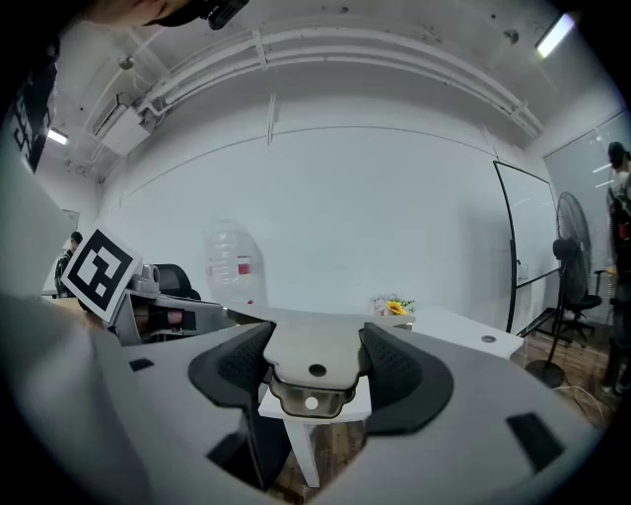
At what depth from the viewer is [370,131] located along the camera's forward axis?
997 mm

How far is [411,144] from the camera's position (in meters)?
0.972

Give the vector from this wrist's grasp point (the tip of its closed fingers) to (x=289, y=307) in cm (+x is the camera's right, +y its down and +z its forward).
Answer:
(-17.3, 30.6, 81.0)

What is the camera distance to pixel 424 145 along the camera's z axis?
96.6 centimetres

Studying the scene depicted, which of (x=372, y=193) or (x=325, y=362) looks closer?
(x=325, y=362)

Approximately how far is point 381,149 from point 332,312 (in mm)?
1247

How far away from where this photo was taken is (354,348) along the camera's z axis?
8.0 centimetres

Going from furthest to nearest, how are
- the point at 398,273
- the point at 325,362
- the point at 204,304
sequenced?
the point at 398,273 > the point at 204,304 > the point at 325,362

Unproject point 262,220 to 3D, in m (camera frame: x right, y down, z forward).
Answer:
(-0.374, -0.212, 0.976)

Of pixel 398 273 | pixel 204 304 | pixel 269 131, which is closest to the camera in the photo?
pixel 204 304

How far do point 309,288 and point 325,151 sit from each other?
39.14 inches

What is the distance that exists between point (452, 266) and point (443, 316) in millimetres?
443

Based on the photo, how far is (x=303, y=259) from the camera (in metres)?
0.939

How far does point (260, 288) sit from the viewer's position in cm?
92.9

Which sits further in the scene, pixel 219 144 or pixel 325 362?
pixel 219 144

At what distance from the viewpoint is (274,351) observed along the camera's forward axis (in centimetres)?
7.4

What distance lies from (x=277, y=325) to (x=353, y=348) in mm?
52

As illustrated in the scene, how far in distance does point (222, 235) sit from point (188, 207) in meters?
0.744

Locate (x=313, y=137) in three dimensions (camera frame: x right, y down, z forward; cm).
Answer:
(-3.4, -90.1, 101.2)

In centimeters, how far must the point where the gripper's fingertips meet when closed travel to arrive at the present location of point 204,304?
11.8

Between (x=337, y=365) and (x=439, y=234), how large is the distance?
1.220 m

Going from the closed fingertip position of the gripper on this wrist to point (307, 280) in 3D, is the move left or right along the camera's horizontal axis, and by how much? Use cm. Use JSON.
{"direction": "left", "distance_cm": 5.7}

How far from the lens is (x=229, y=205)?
1.003 metres

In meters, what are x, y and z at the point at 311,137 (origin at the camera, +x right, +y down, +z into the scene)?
(-0.050, -0.902, 1.013)

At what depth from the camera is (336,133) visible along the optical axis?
1.006 meters

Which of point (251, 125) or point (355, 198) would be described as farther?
point (251, 125)

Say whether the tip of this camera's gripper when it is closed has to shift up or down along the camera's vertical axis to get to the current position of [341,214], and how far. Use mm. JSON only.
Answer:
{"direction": "up", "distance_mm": 294}
